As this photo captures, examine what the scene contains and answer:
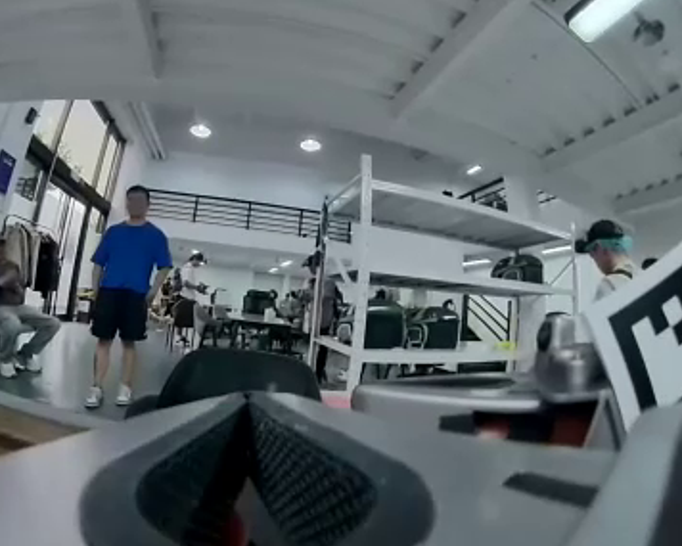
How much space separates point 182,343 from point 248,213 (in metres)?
2.90

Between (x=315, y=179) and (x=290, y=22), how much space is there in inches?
189.58

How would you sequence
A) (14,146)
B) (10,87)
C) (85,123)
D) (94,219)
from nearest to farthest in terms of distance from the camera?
(10,87)
(14,146)
(85,123)
(94,219)

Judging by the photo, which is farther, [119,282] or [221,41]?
[119,282]

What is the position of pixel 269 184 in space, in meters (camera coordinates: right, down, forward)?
(-1.442, -1.868, 5.797)

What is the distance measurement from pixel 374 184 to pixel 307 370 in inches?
45.63

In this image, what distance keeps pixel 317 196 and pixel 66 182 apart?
194.28 inches

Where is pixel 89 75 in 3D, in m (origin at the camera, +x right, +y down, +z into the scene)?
(-1.760, -1.518, 1.310)

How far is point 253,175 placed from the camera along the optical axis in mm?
5682

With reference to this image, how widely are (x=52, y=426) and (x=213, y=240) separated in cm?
463.7

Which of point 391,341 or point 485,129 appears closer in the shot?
point 391,341

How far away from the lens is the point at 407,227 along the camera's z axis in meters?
2.29

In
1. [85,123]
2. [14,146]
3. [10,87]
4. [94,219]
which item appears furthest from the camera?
[94,219]

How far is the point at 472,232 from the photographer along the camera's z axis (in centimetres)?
233.8

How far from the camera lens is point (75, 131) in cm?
309.4

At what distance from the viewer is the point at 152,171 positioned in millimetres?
4845

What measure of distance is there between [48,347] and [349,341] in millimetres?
3394

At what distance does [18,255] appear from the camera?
5.993 feet

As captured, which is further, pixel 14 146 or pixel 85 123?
pixel 85 123

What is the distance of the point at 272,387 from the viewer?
0.57m

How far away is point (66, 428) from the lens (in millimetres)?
1174

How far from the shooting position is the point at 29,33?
83.8 cm

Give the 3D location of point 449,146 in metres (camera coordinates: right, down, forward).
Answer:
(0.997, -1.074, 2.508)
